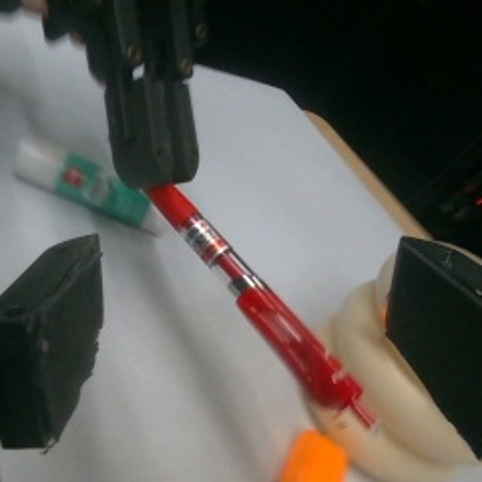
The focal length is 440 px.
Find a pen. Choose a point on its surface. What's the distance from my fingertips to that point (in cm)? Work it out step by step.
Where the fingertips would meet: at (236, 266), depth ≈ 11.2 cm
Pen: at (250, 292), depth ≈ 15.1 cm
Forward = object depth − fingertip depth = 15.1 − 11.2 = 3.9 cm
Right of the fingertips ≈ 0.8 cm
Down from the fingertips ≈ 1.1 cm
Straight-line distance = √(forward² + right² + down²) = √(3.9² + 0.8² + 1.1²) = 4.1 cm
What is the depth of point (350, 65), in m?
1.501
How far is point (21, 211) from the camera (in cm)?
24.6
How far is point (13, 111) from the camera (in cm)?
30.4
